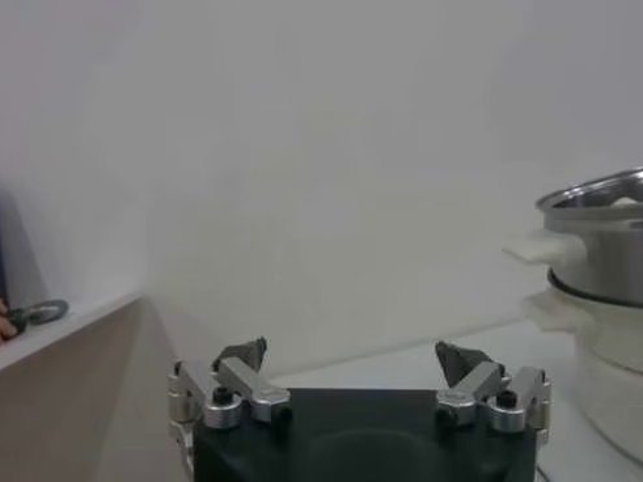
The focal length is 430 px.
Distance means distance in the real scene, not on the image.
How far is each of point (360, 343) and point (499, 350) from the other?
223 mm

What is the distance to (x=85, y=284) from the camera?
0.75 meters

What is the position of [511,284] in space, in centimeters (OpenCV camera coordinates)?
(30.4, 7.0, 67.8)

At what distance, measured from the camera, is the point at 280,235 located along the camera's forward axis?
70.1 cm

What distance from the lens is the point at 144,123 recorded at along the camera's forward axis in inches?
27.48

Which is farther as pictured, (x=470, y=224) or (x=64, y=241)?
(x=64, y=241)

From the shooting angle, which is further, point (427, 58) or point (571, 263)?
point (427, 58)

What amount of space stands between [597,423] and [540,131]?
1.431ft

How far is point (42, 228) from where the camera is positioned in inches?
29.24

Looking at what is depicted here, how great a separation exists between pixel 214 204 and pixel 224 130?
0.12 metres

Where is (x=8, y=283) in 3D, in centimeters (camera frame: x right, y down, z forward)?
(-54.5, 7.4, 76.2)

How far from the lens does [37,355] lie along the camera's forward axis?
0.78 meters

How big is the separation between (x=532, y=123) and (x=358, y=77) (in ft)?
0.90

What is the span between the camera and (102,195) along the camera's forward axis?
722 millimetres

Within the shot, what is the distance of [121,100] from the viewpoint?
697 mm

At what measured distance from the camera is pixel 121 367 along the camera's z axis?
766 millimetres

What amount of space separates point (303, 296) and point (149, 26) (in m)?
0.49

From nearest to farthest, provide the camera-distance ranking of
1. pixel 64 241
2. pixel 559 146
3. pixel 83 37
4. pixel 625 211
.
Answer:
pixel 625 211, pixel 559 146, pixel 83 37, pixel 64 241

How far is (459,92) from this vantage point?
64.3 centimetres

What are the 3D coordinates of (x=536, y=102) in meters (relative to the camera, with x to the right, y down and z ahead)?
(0.324, -0.208, 0.635)

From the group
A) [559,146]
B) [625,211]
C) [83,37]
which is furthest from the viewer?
[83,37]

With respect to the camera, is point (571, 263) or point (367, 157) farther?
point (367, 157)

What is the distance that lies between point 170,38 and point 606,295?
67.6cm
